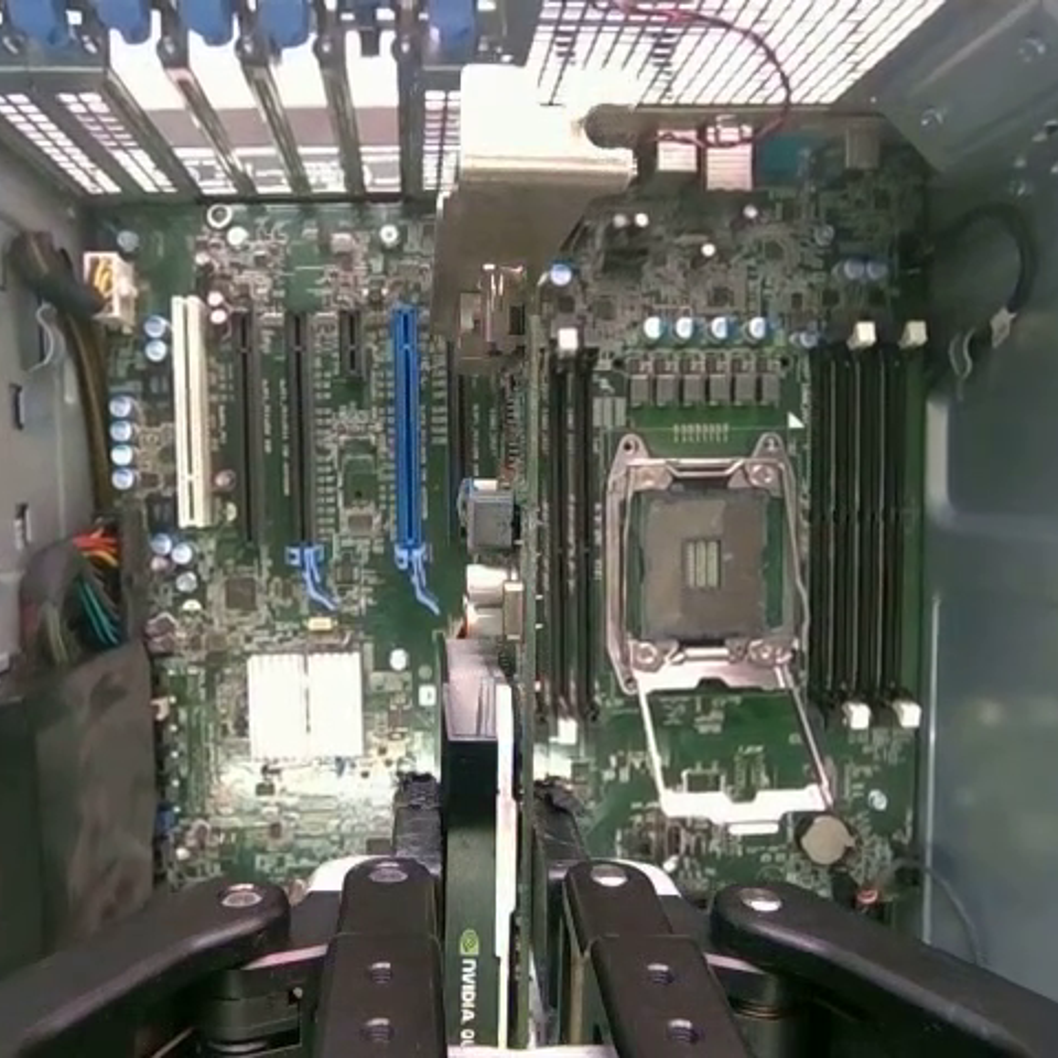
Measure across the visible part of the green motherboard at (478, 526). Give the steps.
Actual size: about 30.4 cm
Endpoints: (152, 532), (919, 519)
Apparent size = sqrt((919 - 152)^2 + (532 - 519)^2) = 767 px
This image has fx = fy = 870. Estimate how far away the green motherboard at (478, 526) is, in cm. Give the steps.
Depth = focal length * actual size / apparent size = 870 * 30.4 / 767 = 34.5 cm
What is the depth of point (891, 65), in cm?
26.8
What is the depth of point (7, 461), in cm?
27.1
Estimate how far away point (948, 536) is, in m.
0.336
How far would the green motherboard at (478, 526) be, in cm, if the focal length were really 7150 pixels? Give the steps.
Depth = focal length * actual size / apparent size = 7150 * 30.4 / 767 = 283.4 cm
